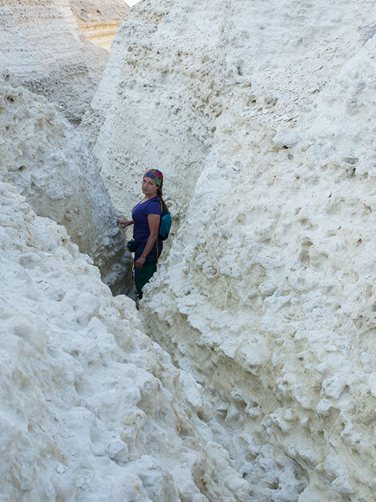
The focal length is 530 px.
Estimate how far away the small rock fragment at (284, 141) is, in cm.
377.0
